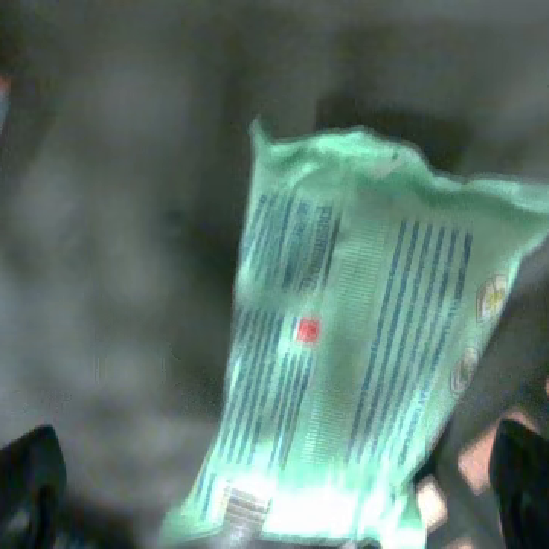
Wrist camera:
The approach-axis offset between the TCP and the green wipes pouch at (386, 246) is 5.1 centimetres.
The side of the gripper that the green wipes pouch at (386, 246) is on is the right.
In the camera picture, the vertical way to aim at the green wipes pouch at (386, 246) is up.
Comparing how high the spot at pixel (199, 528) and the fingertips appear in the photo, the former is lower.
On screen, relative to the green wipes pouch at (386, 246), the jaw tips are lower.
